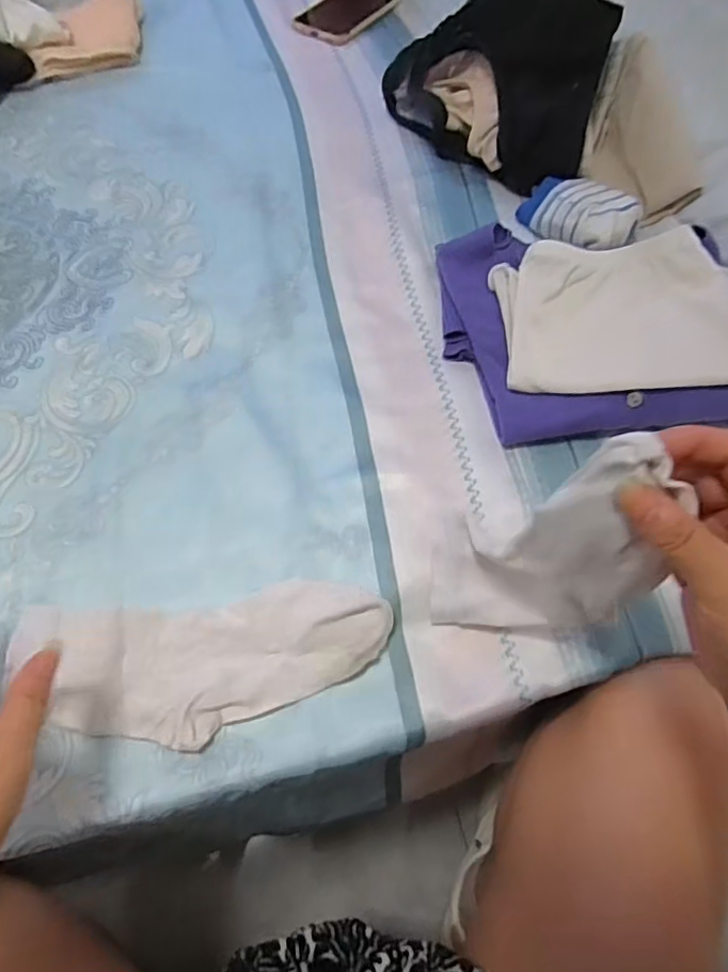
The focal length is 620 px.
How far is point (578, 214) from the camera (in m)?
0.569
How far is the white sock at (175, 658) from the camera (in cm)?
38.0
